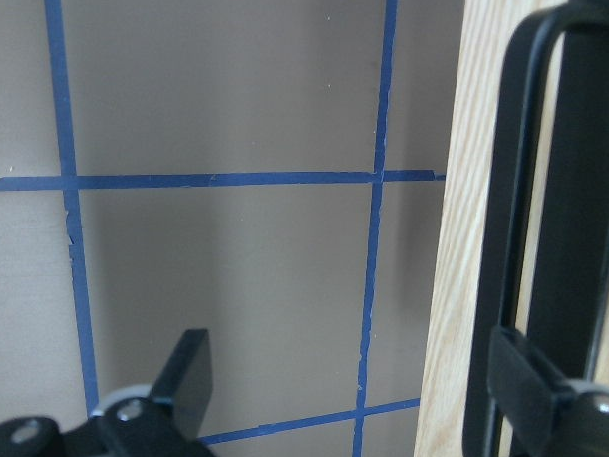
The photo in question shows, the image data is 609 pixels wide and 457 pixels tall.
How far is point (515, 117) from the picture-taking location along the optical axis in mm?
127

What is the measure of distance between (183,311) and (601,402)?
0.328 meters

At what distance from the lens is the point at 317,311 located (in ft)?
1.368

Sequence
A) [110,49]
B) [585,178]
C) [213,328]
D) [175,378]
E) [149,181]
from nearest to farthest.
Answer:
[175,378], [585,178], [110,49], [149,181], [213,328]

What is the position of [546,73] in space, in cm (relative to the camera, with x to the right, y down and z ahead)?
(6.6, -4.2, 12.4)

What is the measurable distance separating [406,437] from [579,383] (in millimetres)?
392

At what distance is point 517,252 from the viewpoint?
133 mm

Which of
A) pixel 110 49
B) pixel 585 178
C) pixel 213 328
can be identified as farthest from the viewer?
pixel 213 328

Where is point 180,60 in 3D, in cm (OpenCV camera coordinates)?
(-8.7, -11.8, 33.0)

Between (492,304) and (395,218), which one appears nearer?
(492,304)

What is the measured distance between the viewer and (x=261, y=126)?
1.176ft

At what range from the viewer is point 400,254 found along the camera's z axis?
424 mm

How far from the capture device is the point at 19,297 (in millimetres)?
345

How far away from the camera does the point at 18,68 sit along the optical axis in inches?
12.02

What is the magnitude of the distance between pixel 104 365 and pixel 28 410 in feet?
0.215

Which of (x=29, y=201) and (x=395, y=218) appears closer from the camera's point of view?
(x=29, y=201)

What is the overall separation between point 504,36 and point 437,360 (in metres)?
0.160

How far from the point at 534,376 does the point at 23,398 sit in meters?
0.385

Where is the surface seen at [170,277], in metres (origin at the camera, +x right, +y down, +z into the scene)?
(-0.105, 0.039, 0.372)

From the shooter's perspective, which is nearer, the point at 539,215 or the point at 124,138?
the point at 539,215

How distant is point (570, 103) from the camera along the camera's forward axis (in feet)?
0.446

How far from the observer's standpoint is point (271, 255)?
1.279ft

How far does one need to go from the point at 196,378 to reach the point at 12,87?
27.6 centimetres
